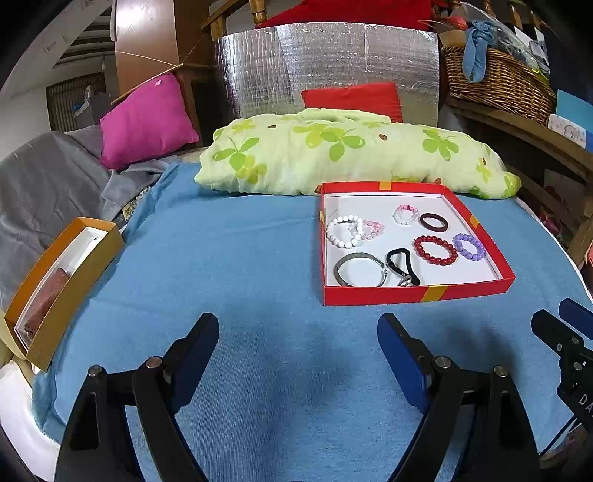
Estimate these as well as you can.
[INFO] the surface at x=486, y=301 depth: 209 millimetres
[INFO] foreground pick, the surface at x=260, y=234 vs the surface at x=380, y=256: the surface at x=380, y=256
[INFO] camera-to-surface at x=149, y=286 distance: 300 millimetres
